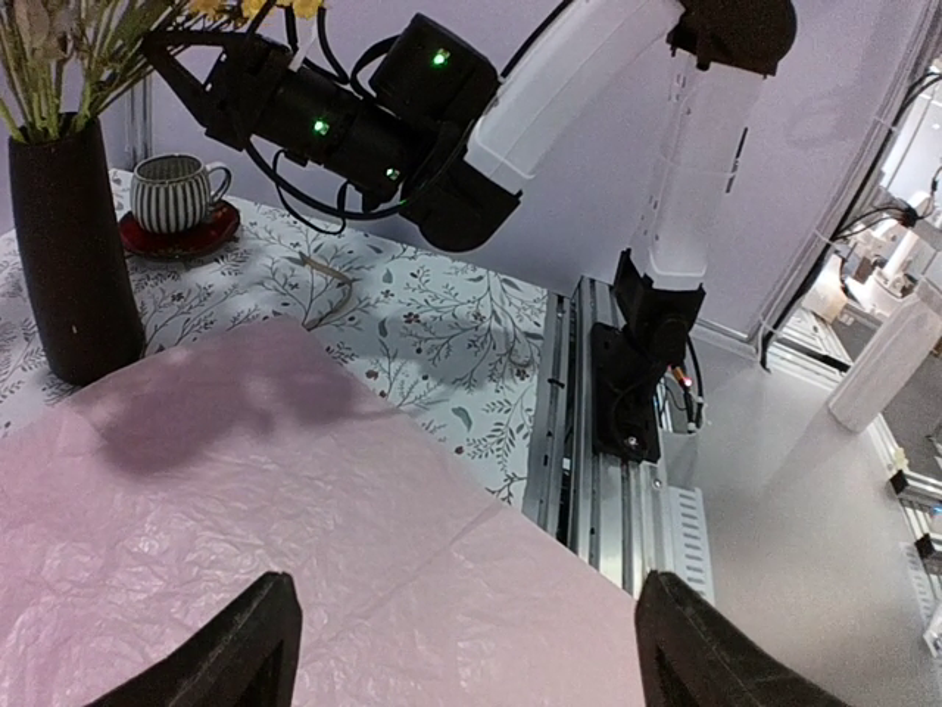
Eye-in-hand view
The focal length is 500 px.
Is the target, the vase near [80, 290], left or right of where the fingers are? left
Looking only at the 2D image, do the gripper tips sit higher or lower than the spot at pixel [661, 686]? higher
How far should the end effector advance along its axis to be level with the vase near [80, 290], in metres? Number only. 0.224
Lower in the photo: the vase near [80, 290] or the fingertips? the fingertips
